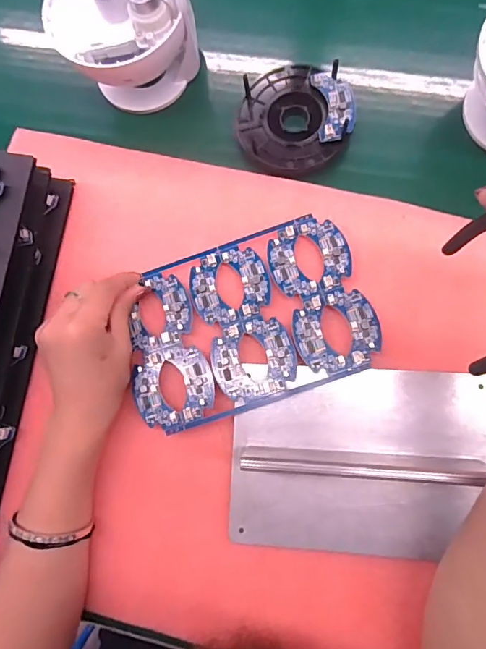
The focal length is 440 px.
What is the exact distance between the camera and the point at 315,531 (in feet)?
1.120

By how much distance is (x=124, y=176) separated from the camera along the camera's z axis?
41.2 cm

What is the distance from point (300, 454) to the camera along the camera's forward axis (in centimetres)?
32.2

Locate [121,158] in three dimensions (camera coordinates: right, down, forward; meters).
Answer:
(-0.112, -0.154, 0.414)

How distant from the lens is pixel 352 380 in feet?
1.163

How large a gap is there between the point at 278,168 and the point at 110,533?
0.340 m

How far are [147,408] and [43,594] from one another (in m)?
0.152

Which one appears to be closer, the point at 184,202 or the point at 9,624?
the point at 9,624

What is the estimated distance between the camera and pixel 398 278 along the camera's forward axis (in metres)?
0.369

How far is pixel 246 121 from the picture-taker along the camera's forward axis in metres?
0.401

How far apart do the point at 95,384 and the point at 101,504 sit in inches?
4.13

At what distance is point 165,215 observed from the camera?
403 millimetres

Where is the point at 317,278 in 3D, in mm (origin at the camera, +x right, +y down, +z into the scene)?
(61, -38, 364)

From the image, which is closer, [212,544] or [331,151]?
[212,544]

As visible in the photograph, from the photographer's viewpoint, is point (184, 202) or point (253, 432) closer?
point (253, 432)

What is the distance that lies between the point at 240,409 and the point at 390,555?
160mm

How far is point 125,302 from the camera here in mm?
361

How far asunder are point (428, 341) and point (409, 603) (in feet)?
0.659

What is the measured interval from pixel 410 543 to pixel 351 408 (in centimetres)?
11.0

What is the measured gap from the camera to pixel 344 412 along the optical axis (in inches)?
13.72

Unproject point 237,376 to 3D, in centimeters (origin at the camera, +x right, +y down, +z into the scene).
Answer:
(-0.4, 4.2, 35.9)
